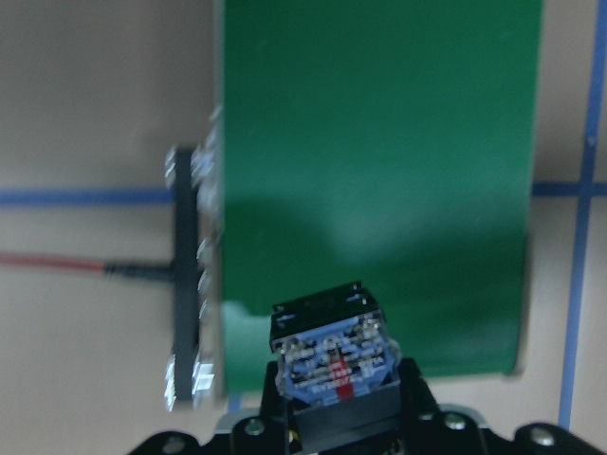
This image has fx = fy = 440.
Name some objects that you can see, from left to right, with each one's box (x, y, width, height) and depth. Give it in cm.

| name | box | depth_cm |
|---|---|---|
| red cable | [0, 252, 105, 22] | 25.4 |
| green box | [223, 0, 319, 391] | 20.0 |

